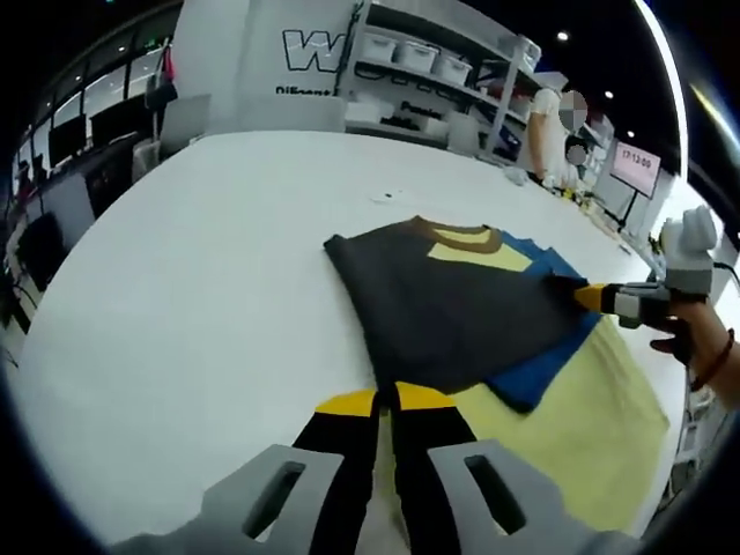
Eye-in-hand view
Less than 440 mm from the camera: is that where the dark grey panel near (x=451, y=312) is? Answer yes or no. Yes
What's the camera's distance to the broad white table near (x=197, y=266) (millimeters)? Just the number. 174
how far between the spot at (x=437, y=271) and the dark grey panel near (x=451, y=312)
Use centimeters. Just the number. 5.4
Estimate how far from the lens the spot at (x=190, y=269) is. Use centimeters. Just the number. 16.9
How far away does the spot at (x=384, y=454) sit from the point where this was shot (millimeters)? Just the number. 102
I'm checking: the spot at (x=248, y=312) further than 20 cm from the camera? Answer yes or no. No
